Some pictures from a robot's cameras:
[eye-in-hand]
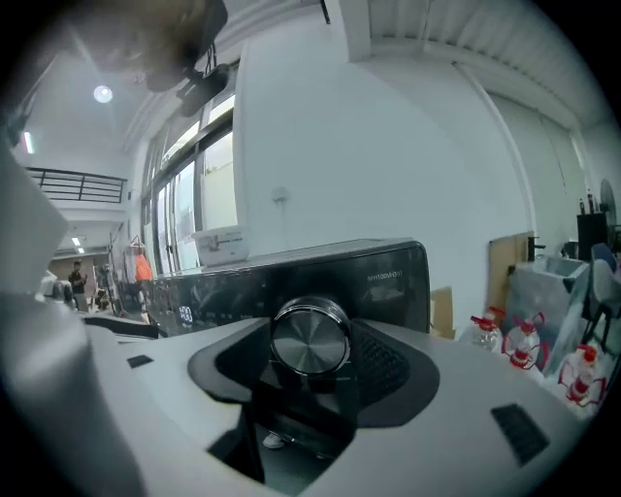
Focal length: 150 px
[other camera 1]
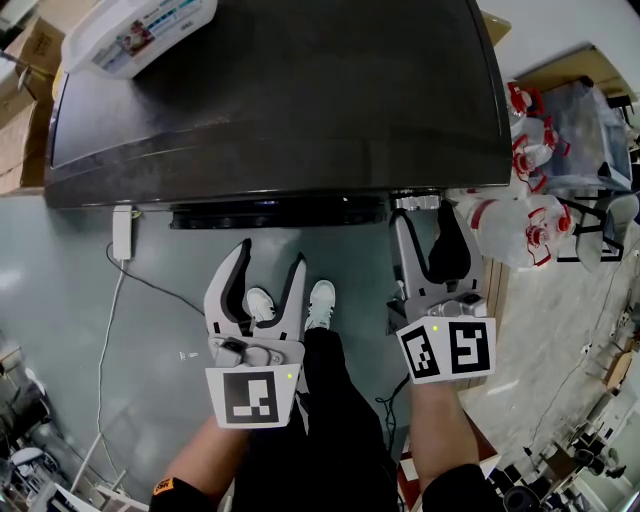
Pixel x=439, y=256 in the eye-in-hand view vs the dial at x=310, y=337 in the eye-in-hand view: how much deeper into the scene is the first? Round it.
59 cm
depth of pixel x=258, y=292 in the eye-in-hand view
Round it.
13 cm
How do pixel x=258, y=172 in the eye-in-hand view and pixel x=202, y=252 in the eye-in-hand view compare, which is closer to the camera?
Pixel x=202, y=252 in the eye-in-hand view
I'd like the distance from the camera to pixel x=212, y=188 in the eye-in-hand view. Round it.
153 cm
